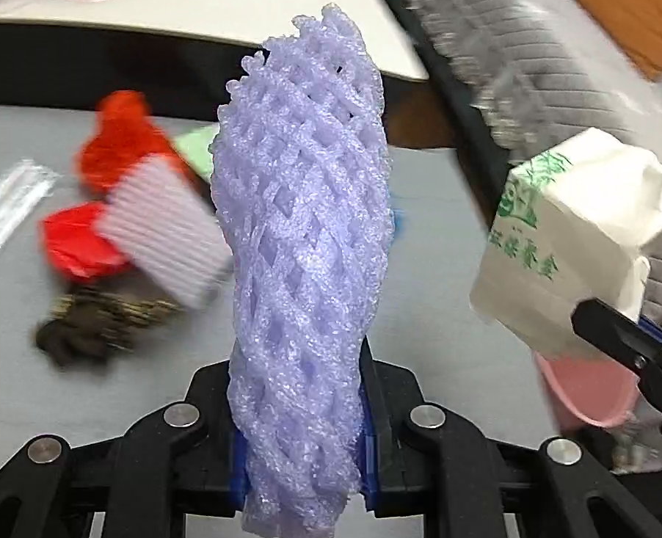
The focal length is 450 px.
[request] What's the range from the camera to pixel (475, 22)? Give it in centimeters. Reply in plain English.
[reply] 98.8 centimetres.
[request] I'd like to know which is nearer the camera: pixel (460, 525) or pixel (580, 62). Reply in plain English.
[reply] Going with pixel (460, 525).
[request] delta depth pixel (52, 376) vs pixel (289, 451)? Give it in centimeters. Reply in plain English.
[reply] 17.4 centimetres more distance.
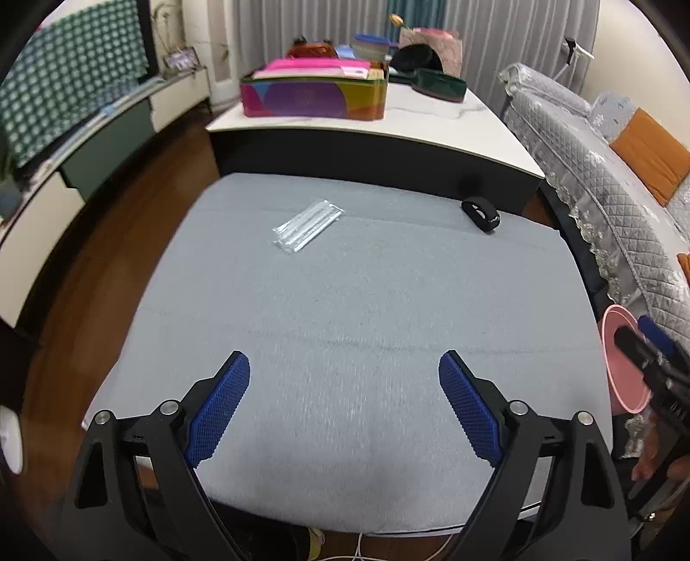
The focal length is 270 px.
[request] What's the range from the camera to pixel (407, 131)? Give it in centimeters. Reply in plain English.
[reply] 35.3 centimetres.
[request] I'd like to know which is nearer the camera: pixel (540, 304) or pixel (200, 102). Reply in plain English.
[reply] Going with pixel (540, 304).
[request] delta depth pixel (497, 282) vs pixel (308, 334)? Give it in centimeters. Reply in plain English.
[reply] 4.9 centimetres more distance.
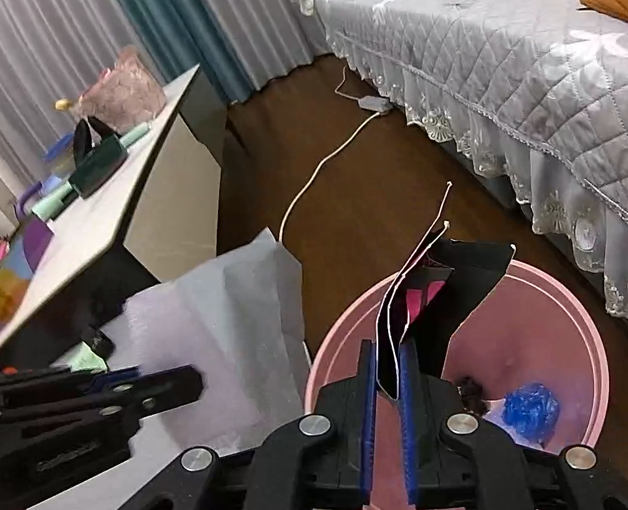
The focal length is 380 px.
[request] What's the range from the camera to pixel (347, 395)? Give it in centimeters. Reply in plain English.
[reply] 8.8 centimetres.
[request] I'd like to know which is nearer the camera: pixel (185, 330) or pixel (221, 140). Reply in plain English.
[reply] Going with pixel (185, 330).
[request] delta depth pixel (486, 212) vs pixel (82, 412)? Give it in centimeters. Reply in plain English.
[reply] 60.4 centimetres more distance.
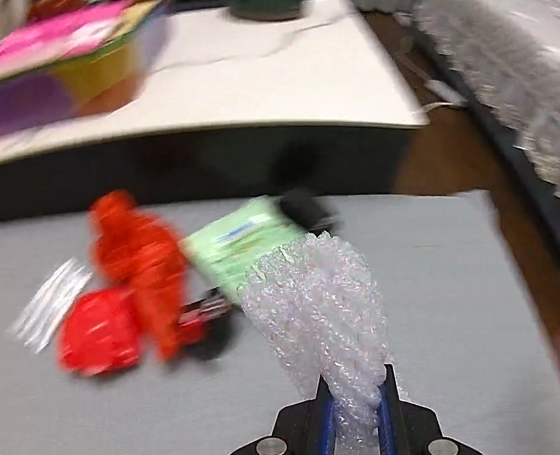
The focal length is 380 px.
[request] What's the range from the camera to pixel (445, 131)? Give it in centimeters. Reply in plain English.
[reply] 107.3 centimetres.
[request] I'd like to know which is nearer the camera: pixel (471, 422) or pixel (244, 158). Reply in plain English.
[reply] Going with pixel (471, 422).
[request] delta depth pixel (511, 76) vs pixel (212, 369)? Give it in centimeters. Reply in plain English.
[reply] 55.5 centimetres more distance.
